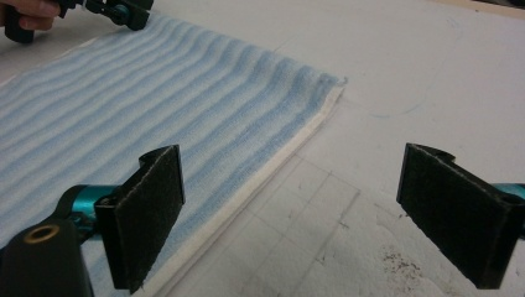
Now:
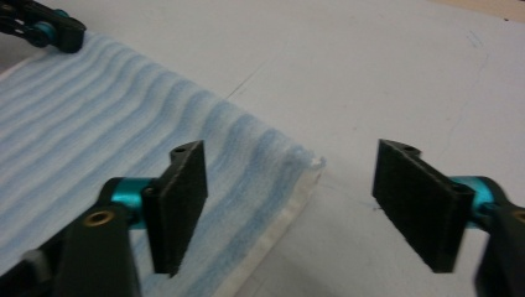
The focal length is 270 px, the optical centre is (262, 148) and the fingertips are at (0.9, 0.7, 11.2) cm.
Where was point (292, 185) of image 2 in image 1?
[324, 97]
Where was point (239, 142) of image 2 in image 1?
[284, 74]
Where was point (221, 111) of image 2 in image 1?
[269, 56]
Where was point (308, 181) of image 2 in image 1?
[336, 93]
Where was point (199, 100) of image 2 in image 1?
[252, 50]
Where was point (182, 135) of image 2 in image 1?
[238, 74]
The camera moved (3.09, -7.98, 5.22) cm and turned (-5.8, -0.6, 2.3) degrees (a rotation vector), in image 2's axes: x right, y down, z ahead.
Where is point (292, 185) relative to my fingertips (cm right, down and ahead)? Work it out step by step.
In image 1: (324, 97)
Lens distortion: small
Corrected for the turn = (324, 97) rotated by (5.8, 0.6, -2.3) degrees = (326, 65)
Disparity in y = 65 - 185 = -120 px
Pixels from centre = 65 - 148 = -83 px
Depth = (focal length * move down - pixels from centre * move ahead) / disparity = (270 * (-7.98) - (-83) * 5.22) / (-120) = (-2154.6 - (-433.26)) / (-120) = -1721.34 / (-120) = 14.3 cm
Right of the camera = (x - centre x) * depth / focal length = (292 - 262) * 14.3 / 270 = 1.6 cm
Down from the camera = (y - centre y) * depth / focal length = (185 - 148) * 14.3 / 270 = 2.0 cm
Offset = (right, down, depth) - fingertips = (1.6, 2.0, 14.3) - (0.9, 0.7, 11.2) = (0.7, 1.3, 3.1) cm
Would the fingertips close on that exact spot? no
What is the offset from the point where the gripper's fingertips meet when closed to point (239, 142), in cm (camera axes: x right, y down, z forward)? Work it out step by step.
In image 1: (284, 74)
Lens distortion: small
Corrected for the turn = (284, 74) rotated by (5.8, 0.6, -2.3) degrees = (284, 43)
Disparity in y = 43 - 142 = -99 px
Pixels from centre = 43 - 148 = -105 px
Depth = (focal length * move down - pixels from centre * move ahead) / disparity = (270 * (-7.98) - (-105) * 5.22) / (-99) = (-2154.6 - (-548.1)) / (-99) = -1606.5 / (-99) = 16.2 cm
Right of the camera = (x - centre x) * depth / focal length = (239 - 262) * 16.2 / 270 = -1.4 cm
Down from the camera = (y - centre y) * depth / focal length = (142 - 148) * 16.2 / 270 = -0.4 cm
Offset = (right, down, depth) - fingertips = (-1.4, -0.4, 16.2) - (0.9, 0.7, 11.2) = (-2.3, -1.1, 5.0) cm
Would the fingertips close on that exact spot? no
